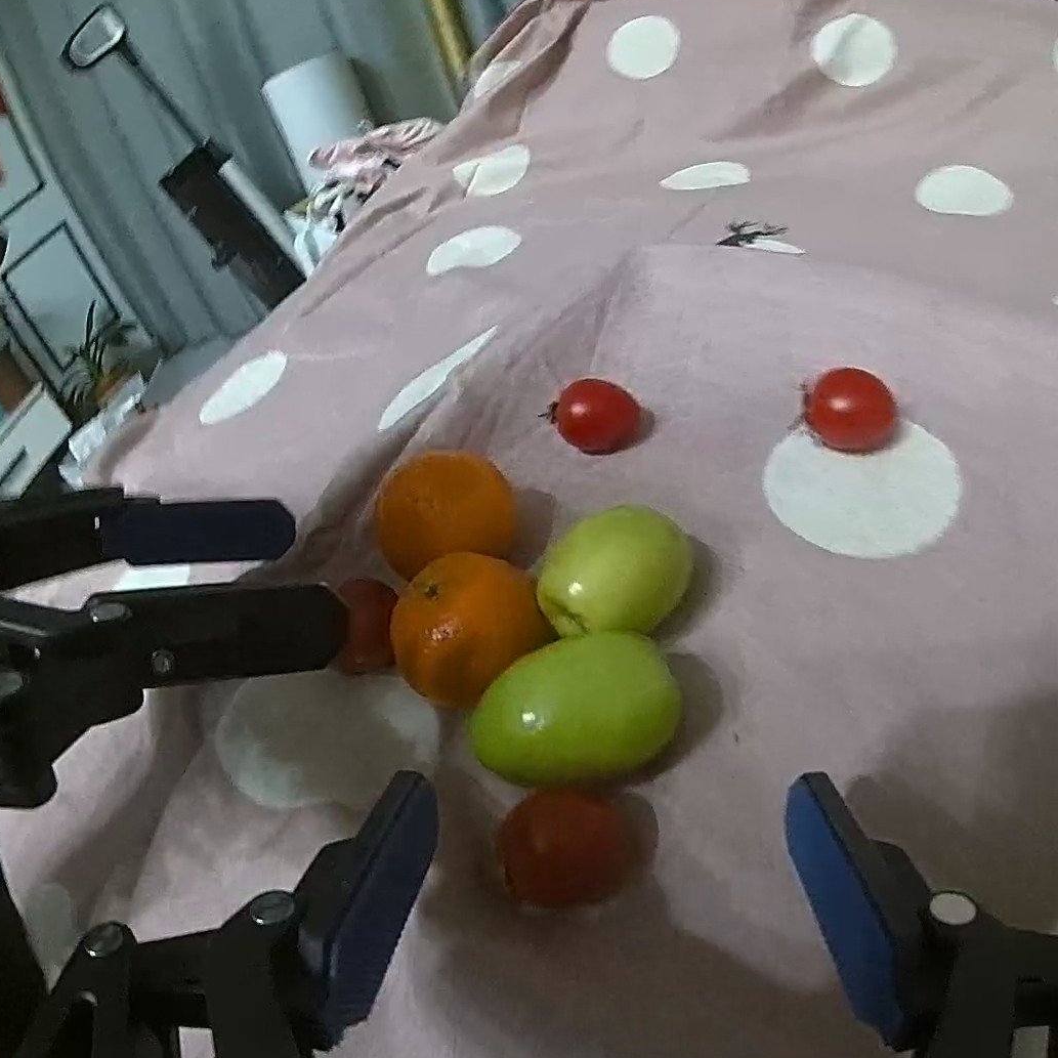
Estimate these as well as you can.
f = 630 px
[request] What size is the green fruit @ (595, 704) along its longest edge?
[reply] roughly 2.0in
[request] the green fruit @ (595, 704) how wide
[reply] roughly 1.3in
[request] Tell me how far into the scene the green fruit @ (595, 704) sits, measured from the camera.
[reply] roughly 5.4in
